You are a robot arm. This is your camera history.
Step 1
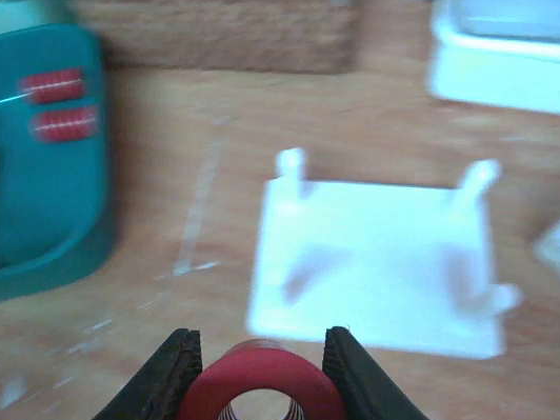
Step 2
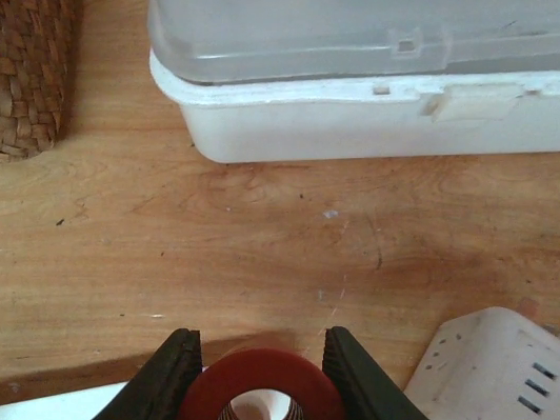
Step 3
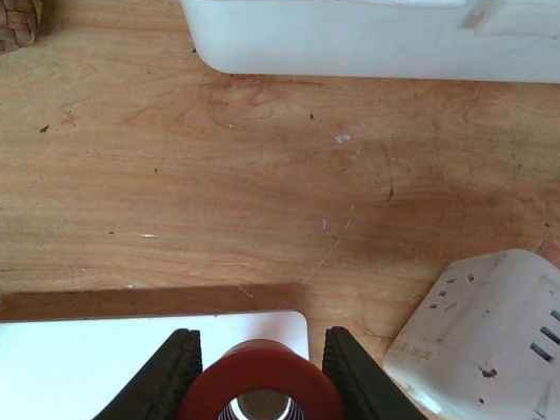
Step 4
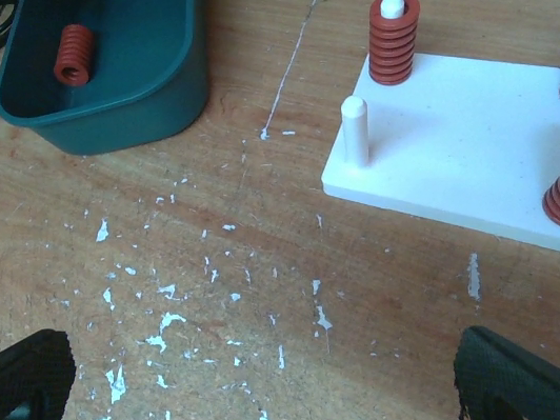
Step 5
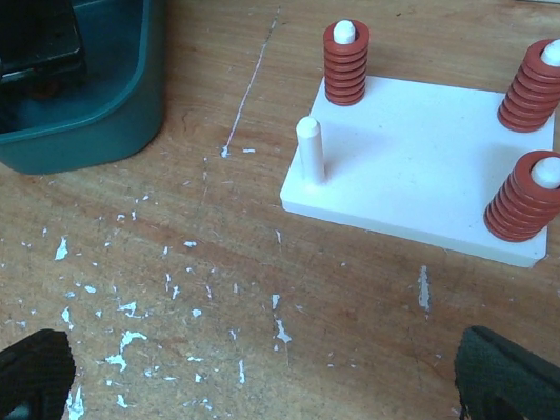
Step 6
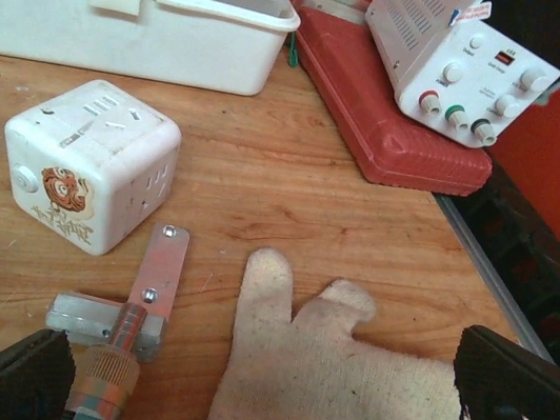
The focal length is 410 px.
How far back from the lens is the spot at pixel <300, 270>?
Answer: 23.9 cm.
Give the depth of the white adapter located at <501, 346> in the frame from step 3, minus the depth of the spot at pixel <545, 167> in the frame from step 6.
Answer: -23.2 cm.
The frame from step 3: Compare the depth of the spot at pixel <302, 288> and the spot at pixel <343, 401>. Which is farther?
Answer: The spot at pixel <302, 288>.
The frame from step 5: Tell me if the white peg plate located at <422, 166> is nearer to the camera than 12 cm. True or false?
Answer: False.
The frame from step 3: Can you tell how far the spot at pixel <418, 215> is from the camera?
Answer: 19.4 cm.
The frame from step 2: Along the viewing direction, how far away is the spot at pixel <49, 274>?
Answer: 20.0 cm.
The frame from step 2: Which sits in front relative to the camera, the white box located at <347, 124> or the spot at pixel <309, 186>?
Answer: The white box located at <347, 124>.
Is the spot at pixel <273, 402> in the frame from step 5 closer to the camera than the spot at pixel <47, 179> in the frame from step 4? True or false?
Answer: True.
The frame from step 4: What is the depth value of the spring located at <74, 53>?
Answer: 36.0 cm.
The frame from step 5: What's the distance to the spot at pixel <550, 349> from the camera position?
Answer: 22.7 cm.
